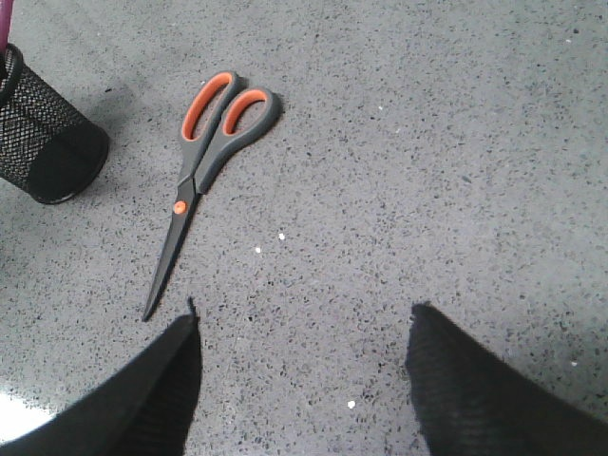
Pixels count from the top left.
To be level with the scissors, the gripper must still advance 23.9 centimeters.
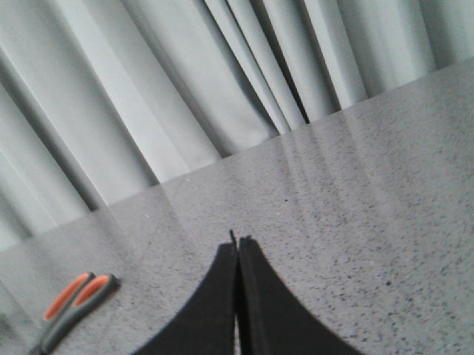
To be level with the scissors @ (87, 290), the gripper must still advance 21.7 centimeters.
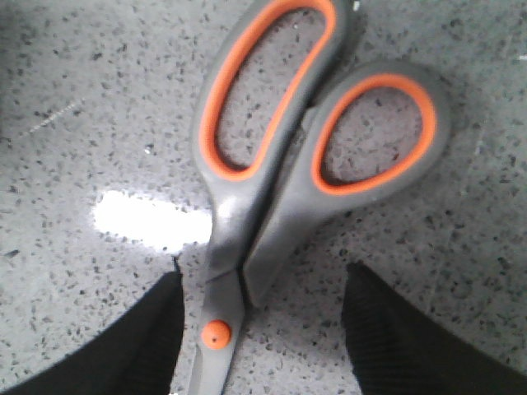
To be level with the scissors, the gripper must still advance 2.0 centimeters.
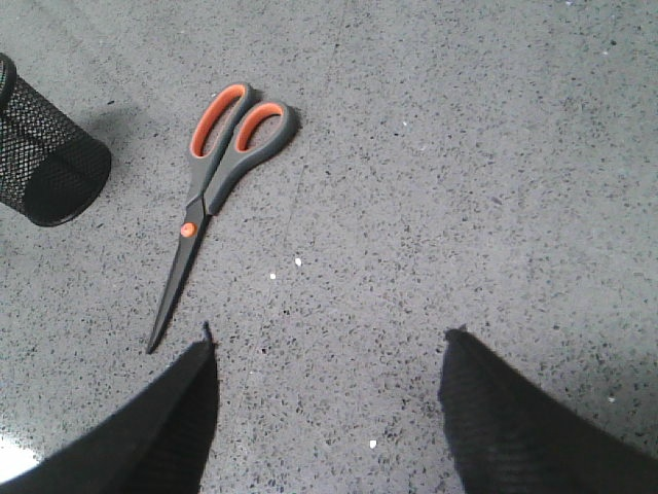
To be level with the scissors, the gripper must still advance 23.9 centimeters.
